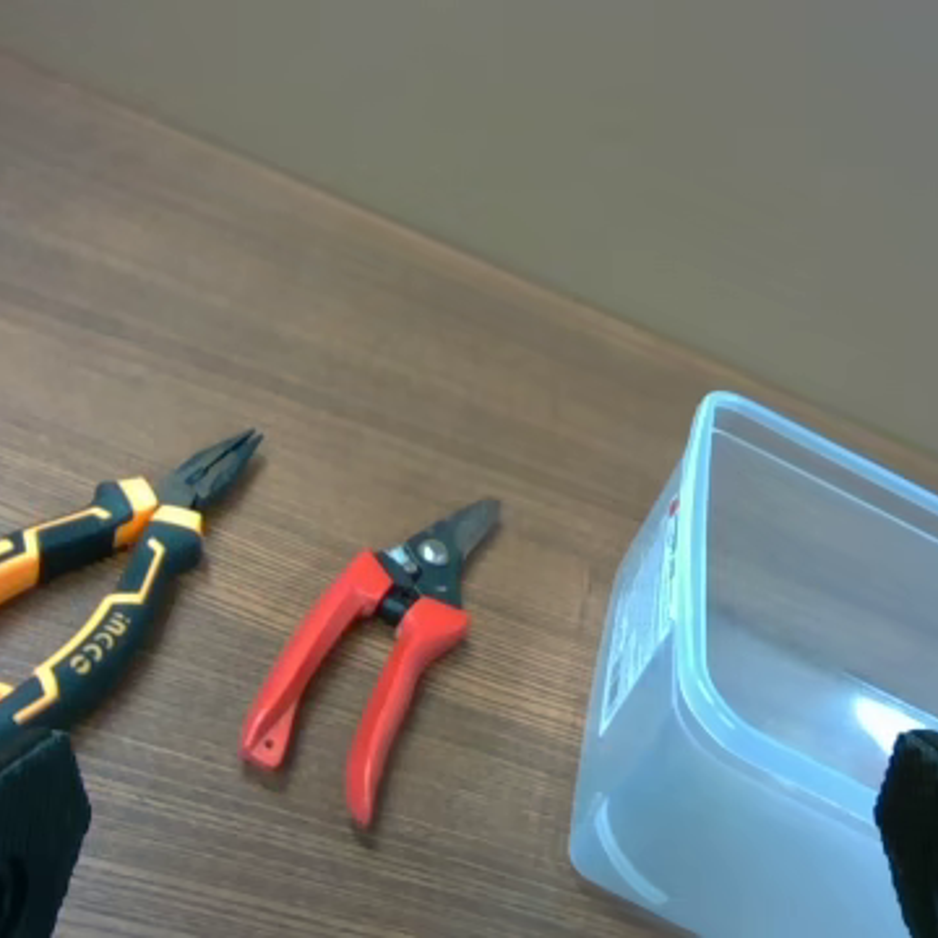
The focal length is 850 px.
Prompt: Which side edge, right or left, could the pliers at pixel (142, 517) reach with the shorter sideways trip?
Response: left

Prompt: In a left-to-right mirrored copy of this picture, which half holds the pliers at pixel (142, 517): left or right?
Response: right

